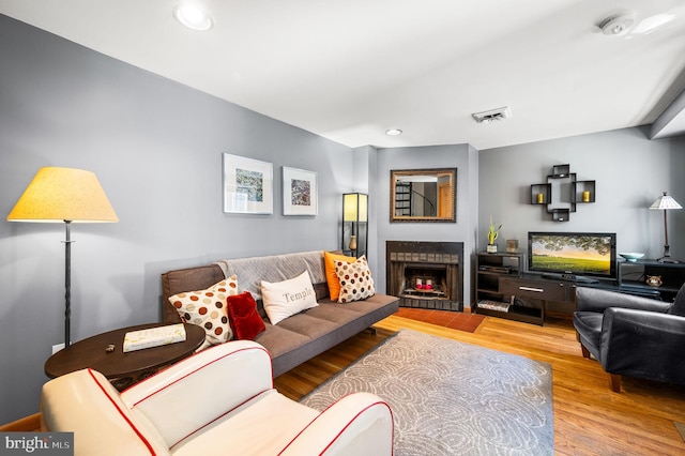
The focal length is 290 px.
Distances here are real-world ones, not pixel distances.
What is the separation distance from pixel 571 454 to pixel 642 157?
11.7 ft

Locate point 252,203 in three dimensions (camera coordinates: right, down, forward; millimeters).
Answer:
(-902, -240, 2877)

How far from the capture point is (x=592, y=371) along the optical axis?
7.88 feet

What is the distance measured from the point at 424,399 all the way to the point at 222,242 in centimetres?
209

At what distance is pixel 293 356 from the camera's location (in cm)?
195

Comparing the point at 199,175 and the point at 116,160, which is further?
the point at 199,175

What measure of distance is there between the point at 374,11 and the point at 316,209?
2323mm

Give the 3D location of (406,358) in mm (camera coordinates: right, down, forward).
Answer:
(576, 1176, 2609)

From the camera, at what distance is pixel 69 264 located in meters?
1.59

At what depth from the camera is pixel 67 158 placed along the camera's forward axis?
183 cm

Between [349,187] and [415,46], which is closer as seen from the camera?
[415,46]

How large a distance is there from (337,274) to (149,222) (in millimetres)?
1750

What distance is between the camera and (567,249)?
3580 millimetres

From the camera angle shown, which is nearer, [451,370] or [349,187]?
[451,370]

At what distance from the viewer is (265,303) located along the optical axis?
8.00 feet

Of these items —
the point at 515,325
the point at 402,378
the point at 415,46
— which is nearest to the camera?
the point at 415,46

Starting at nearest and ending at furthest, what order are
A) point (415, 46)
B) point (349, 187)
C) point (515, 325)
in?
point (415, 46), point (515, 325), point (349, 187)

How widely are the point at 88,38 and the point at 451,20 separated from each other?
2.20 metres

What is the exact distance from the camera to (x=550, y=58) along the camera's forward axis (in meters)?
1.98

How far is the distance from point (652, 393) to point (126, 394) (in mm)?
3237

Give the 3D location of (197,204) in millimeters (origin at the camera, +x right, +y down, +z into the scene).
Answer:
(-1243, -197, 2473)

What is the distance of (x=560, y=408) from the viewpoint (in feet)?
6.33

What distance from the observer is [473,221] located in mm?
4297
